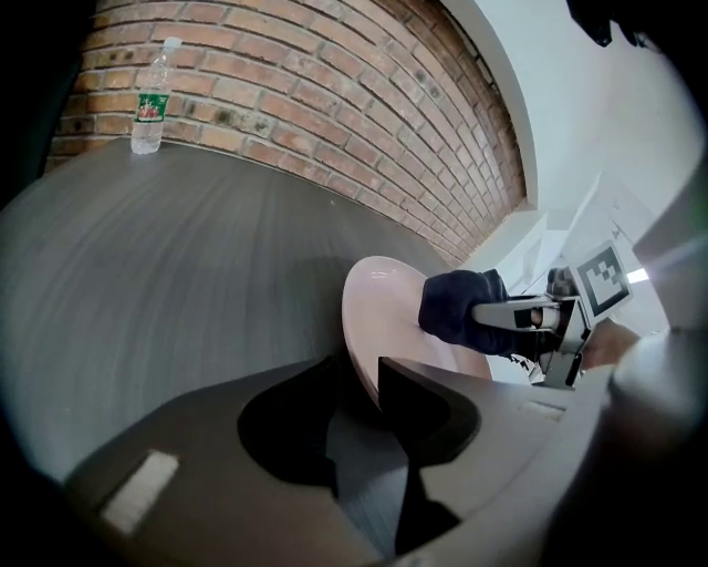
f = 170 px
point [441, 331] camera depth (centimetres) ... 20
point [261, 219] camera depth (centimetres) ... 21
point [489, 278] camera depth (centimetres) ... 19
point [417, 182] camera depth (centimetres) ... 54
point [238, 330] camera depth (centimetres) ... 11
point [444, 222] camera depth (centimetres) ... 75
